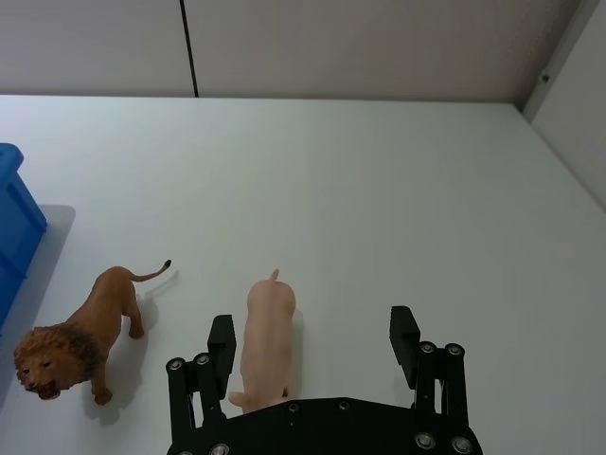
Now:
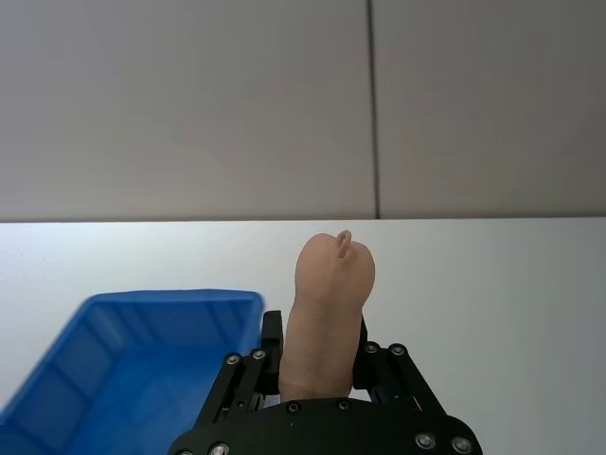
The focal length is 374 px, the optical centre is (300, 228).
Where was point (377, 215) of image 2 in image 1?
[195, 93]
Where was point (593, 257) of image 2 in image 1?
[387, 132]
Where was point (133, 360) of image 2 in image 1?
out of view
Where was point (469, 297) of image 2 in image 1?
[275, 165]
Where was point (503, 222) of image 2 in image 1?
[319, 103]
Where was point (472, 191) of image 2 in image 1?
[290, 69]
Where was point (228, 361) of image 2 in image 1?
on the gripper
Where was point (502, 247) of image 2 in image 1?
[314, 124]
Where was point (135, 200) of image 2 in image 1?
out of view
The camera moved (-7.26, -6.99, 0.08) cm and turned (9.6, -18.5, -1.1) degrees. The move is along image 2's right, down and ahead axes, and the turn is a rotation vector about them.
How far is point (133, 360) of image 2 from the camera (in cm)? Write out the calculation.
Match in image 1: out of view, so can't triangulate
Depth by eye ≈ 37.6 cm
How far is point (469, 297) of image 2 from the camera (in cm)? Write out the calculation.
Match in image 1: (275, 165)
Lens distortion: small
With the camera's turn undone = (275, 165) rotated by (-9.6, 18.5, 1.1) degrees = (398, 229)
Disparity in x = 398 - 469 = -71 px
Pixels from centre = 398 - 300 = 98 px
Depth = (focal length · move right - pixels from centre · move ahead) / disparity = (374 · (-7.26) - 98 · 0.08) / (-71) = (-2715.24 - 7.84) / (-71) = -2723.08 / (-71) = 38.4 cm
